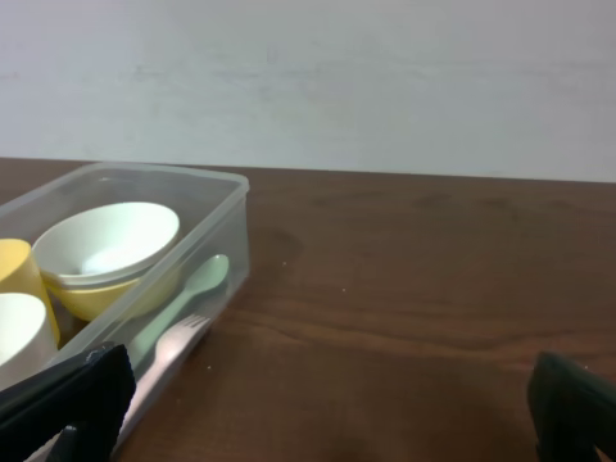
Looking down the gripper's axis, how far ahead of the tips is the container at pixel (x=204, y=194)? About 0.295 m along the axis.
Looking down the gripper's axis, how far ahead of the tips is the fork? About 0.178 m along the axis.
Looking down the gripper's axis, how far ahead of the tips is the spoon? About 0.219 m along the axis.
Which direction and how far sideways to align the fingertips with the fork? Around 0.113 m left.
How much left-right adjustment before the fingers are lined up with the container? Around 0.114 m left.
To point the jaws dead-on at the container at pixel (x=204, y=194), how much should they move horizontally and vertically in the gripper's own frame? The gripper should go 0.114 m left and 0.061 m down.
